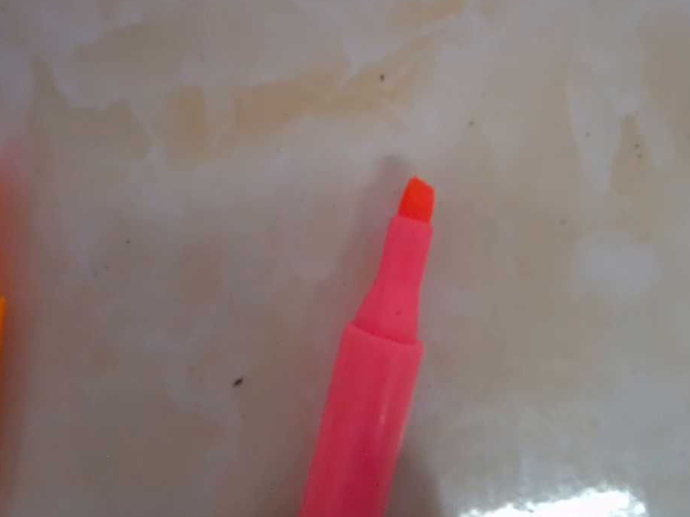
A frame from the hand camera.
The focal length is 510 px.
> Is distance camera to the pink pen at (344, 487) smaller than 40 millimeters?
No.
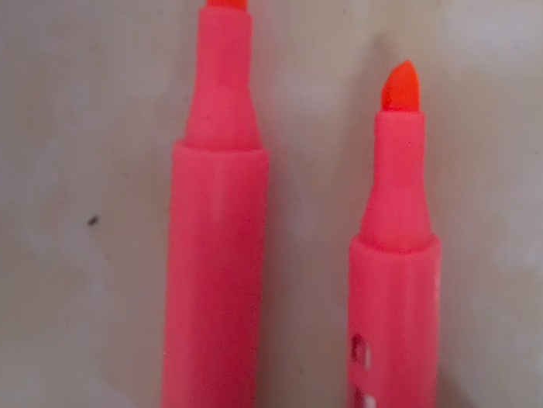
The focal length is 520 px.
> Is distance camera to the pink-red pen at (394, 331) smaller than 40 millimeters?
No.
